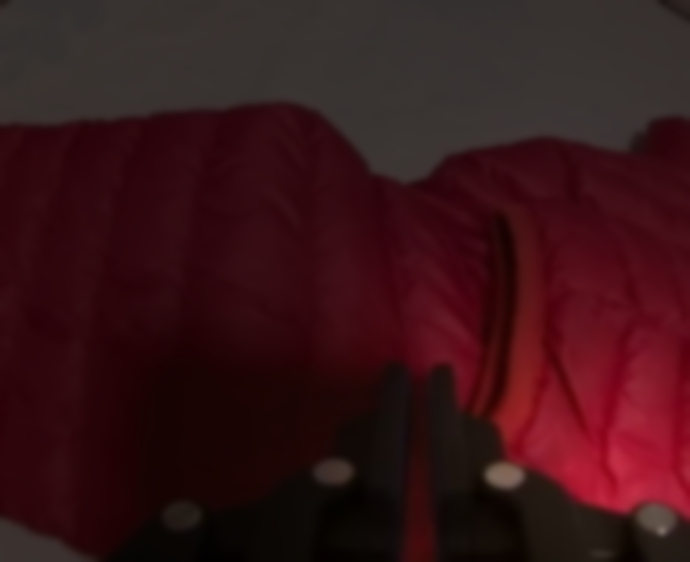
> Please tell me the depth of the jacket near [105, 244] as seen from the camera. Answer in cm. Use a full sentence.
The jacket near [105, 244] sits 14.4 cm from the camera.
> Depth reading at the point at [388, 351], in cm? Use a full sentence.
The picture puts the point at [388, 351] at a depth of 13.6 cm.
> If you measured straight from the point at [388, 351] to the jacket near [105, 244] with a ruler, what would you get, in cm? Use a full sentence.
A string stretched from the point at [388, 351] to the jacket near [105, 244] would measure 9.6 cm.
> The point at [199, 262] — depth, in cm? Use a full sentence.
The point at [199, 262] has a depth from the camera of 13.8 cm.
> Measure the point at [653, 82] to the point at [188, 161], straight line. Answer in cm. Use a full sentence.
Between the point at [653, 82] and the point at [188, 161], the distance is 35.8 cm.
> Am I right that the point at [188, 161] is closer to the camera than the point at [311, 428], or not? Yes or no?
No.
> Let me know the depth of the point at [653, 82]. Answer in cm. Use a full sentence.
The distance between the lens and the point at [653, 82] is 31.1 cm.
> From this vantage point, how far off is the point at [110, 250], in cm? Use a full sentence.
The camera sees the point at [110, 250] at a depth of 14.3 cm.
